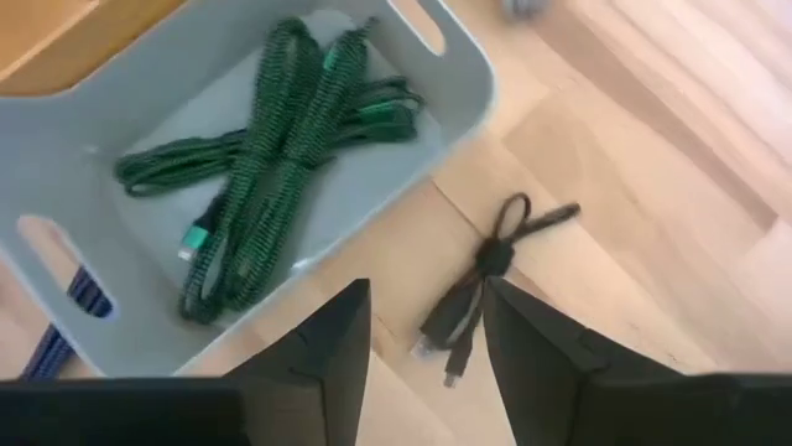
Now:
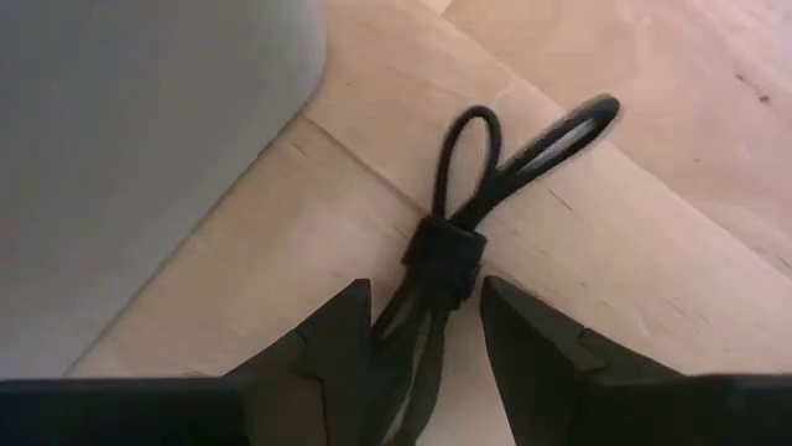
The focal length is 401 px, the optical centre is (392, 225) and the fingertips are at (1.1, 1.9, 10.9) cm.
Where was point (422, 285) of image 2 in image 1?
[483, 267]
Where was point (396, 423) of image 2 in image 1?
[460, 327]
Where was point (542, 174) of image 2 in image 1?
[544, 227]
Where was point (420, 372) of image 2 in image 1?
[477, 309]
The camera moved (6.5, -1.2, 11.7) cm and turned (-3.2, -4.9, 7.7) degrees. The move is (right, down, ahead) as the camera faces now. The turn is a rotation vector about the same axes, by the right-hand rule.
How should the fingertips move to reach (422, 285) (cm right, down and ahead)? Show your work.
Same point in image 1: (483, 267)
Lens distortion: small
Without the rotation = (483, 267) rotated by (3.2, 4.9, -7.7) degrees = (523, 230)
Parallax in x = 523 - 422 = 101 px
Pixels from centre = 523 - 392 = 131 px
Depth = (focal length · move right - pixels from centre · move ahead) / parallax = (401 · 6.5 - 131 · 11.7) / 101 = (2606.5 - 1532.7) / 101 = 1073.8 / 101 = 10.6 cm
Right of the camera = (x - centre x) · depth / focal length = (422 - 392) · 10.6 / 401 = 0.8 cm
Down from the camera = (y - centre y) · depth / focal length = (285 - 225) · 10.6 / 401 = 1.6 cm
From the fingertips = (right, down, depth) - fingertips = (0.8, 1.6, 10.6) - (1.1, 1.9, 10.9) = (-0.3, -0.3, -0.3) cm
Between the fingers? yes
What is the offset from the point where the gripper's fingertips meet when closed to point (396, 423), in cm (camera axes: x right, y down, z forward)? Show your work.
Same point in image 1: (460, 327)
Lens distortion: small
Without the rotation = (460, 327) rotated by (3.2, 4.9, -7.7) degrees = (507, 293)
Parallax in y = 293 - 423 = -130 px
Pixels from centre = 293 - 225 = 68 px
Depth = (focal length · move down - pixels from centre · move ahead) / parallax = (401 · (-1.2) - 68 · 11.7) / (-130) = (-481.2 - 795.6) / (-130) = -1276.8 / (-130) = 9.8 cm
Right of the camera = (x - centre x) · depth / focal length = (396 - 392) · 9.8 / 401 = 0.1 cm
Down from the camera = (y - centre y) · depth / focal length = (423 - 225) · 9.8 / 401 = 4.8 cm
From the fingertips = (right, down, depth) - fingertips = (0.1, 4.8, 9.8) - (1.1, 1.9, 10.9) = (-1.0, 2.9, -1.1) cm
Between the fingers? no
